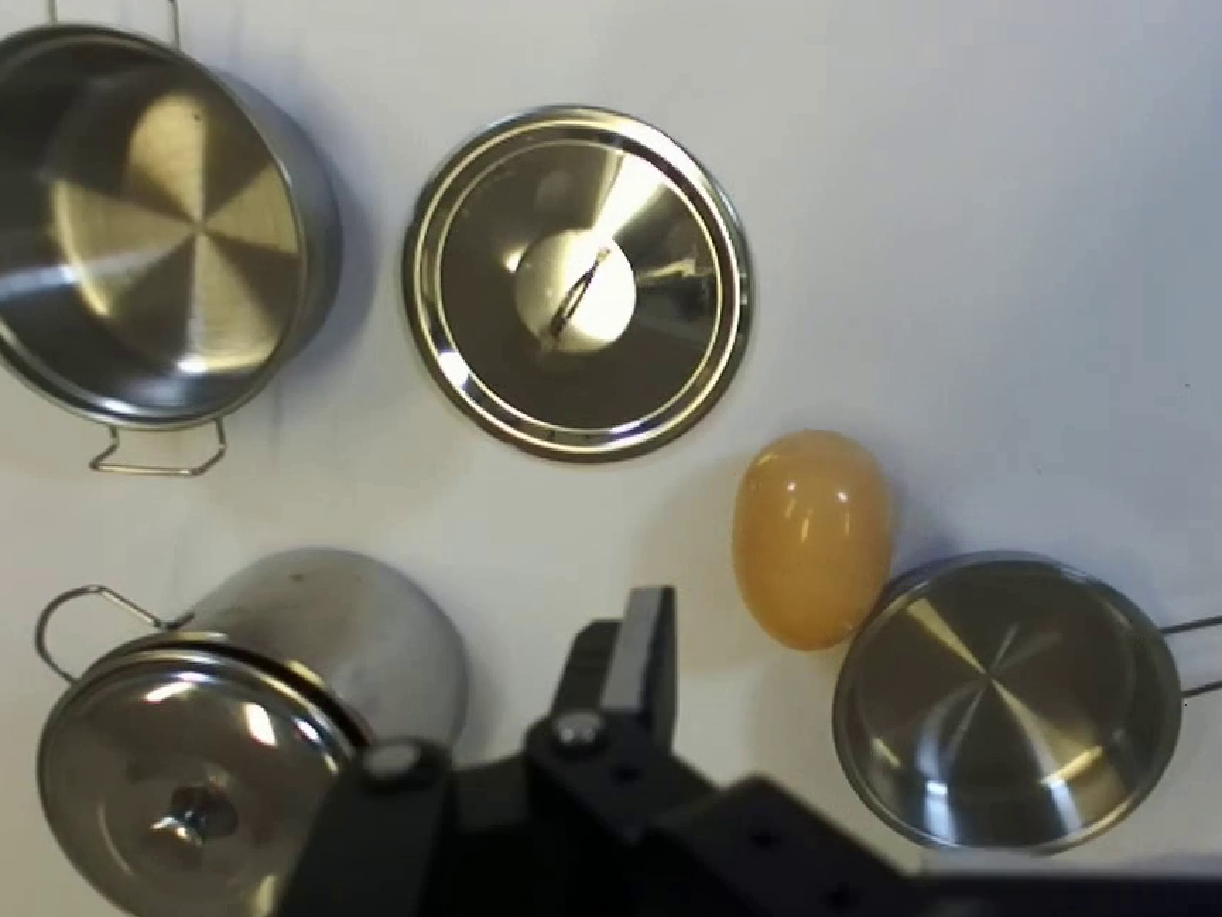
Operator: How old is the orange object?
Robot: I can't tell its age from a photo.
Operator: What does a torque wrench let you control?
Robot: How tightly a fastener is turned
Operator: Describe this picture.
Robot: Shiny metal pots, a pan, lids and a smooth orange egg-shaped object sit on a white surface, with a black gripper at the bottom.
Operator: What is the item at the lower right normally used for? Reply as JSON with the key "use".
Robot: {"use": "cooking food"}
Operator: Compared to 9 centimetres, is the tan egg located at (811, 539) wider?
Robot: no
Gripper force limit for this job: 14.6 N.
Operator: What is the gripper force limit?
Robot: The gripper force limit is 14.6 N.
